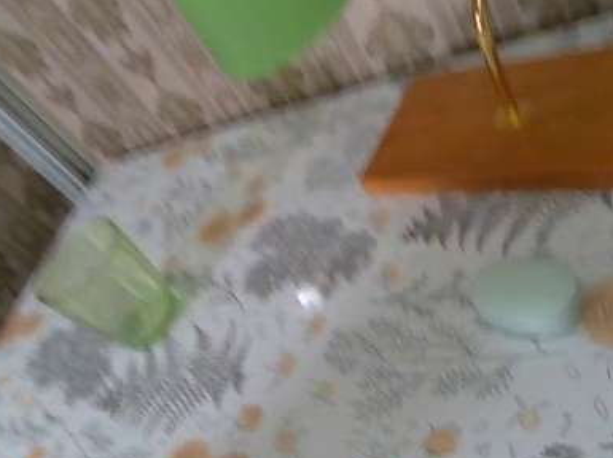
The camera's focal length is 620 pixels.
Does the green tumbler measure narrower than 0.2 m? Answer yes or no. Yes
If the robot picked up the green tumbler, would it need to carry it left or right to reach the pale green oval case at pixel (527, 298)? Right
